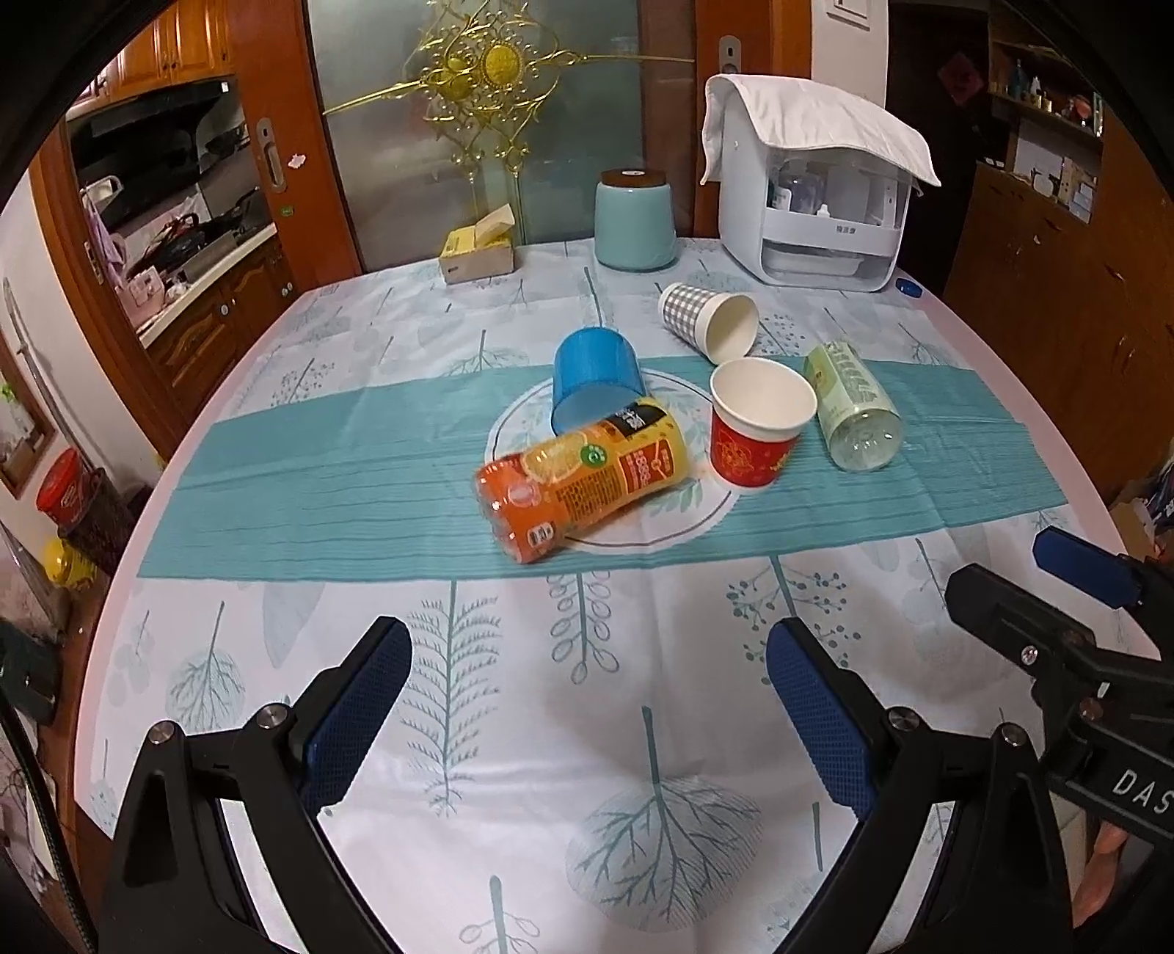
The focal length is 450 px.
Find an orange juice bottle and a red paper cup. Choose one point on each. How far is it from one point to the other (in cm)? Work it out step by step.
Orange juice bottle: at (548, 492), depth ≈ 24.4 cm
Red paper cup: at (764, 402), depth ≈ 26.6 cm
Offset across the image ≈ 14.5 cm
Depth offset = 26.6 − 24.4 = 2.2 cm
Total distance = √(offset across the image² + depth offset²) = √(14.5² + 2.2²) = 14.7 cm
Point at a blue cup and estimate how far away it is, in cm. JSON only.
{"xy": [596, 372], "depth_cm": 30.1}
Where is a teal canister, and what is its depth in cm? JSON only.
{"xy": [633, 200], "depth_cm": 46.7}
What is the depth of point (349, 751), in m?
0.073
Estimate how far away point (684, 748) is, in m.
0.202
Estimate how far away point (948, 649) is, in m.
0.212
